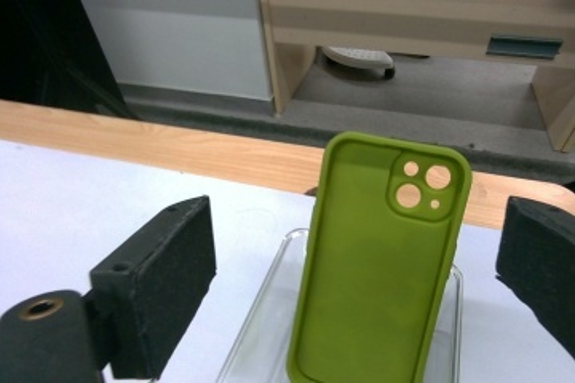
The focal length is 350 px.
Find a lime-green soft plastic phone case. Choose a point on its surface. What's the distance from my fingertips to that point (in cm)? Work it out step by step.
Where the fingertips would meet: pixel (352, 217), depth ≈ 11.2 cm
Lime-green soft plastic phone case: pixel (395, 182), depth ≈ 18.8 cm
Ahead = object depth − fingertip depth = 18.8 − 11.2 = 7.6 cm
Right of the fingertips ≈ 3.0 cm
Down from the fingertips ≈ -1.3 cm
Straight-line distance = √(ahead² + right² + down²) = √(7.6² + 3.0² + (-1.3)²) = 8.3 cm
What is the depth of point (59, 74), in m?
1.27
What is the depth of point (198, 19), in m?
1.33
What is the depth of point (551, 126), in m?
1.42
